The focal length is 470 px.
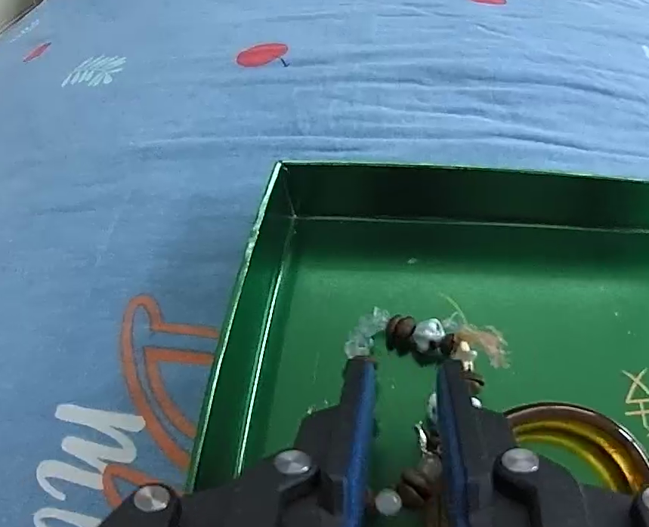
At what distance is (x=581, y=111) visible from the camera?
0.270 meters

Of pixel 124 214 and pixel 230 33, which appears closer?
pixel 124 214

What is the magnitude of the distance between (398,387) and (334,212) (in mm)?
89

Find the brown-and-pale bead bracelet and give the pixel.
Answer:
(424, 335)

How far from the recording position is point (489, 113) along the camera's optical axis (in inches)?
10.73

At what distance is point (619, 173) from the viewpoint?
23.0cm

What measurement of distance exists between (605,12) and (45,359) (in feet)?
1.937

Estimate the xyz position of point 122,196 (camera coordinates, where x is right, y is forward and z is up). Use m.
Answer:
(-0.121, 0.255, 0.038)

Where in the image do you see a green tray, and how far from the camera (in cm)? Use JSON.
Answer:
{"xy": [533, 195], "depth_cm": 18.8}

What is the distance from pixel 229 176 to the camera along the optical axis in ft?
0.826

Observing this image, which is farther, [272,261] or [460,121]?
[460,121]

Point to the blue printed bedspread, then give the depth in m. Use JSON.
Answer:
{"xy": [412, 60], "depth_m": 0.323}

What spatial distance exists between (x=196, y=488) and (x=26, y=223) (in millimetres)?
228

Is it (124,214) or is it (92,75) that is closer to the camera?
(124,214)

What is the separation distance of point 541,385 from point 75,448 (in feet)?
0.616

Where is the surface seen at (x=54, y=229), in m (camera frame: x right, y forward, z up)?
(-0.166, 0.248, 0.019)

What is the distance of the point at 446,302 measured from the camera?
7.24 inches

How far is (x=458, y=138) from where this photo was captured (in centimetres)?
25.7

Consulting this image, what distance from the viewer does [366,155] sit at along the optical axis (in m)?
0.253

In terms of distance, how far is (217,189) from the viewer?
9.68 inches
